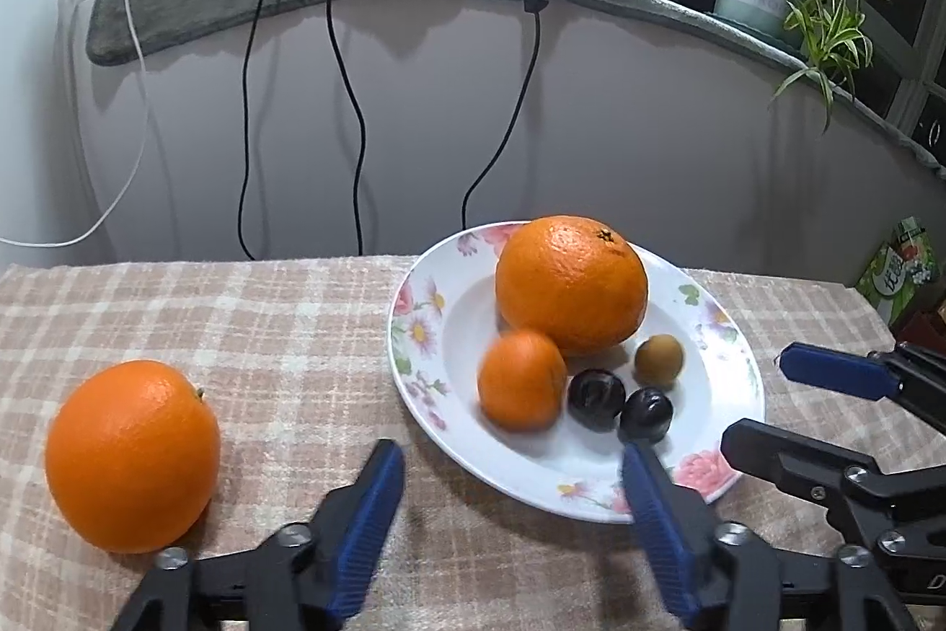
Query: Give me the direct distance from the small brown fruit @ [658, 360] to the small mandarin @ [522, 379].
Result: Approximately 76 mm.
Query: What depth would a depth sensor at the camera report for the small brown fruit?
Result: Somewhere near 203 mm.
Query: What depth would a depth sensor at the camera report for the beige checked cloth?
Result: The depth is 192 mm.
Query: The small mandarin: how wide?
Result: Best guess: 35 mm.
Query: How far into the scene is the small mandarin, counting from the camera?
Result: 166 mm, roughly.
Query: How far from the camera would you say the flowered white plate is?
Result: Approximately 208 mm.
